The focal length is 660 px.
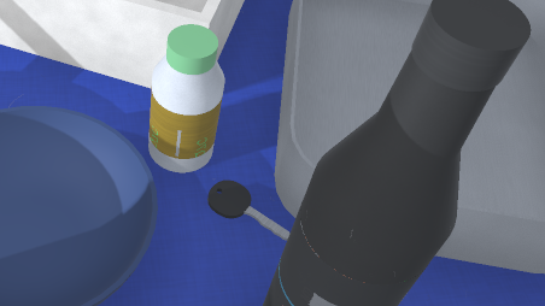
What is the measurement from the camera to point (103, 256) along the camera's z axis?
1.262 feet

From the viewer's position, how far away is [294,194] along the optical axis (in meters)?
0.426

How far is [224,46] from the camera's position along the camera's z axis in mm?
533

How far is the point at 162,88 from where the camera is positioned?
394mm

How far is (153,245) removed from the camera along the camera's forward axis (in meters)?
0.405

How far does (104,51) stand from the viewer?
0.472m

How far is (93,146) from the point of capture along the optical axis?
0.414 meters

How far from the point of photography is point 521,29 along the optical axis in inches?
8.41

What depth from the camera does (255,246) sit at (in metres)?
0.419
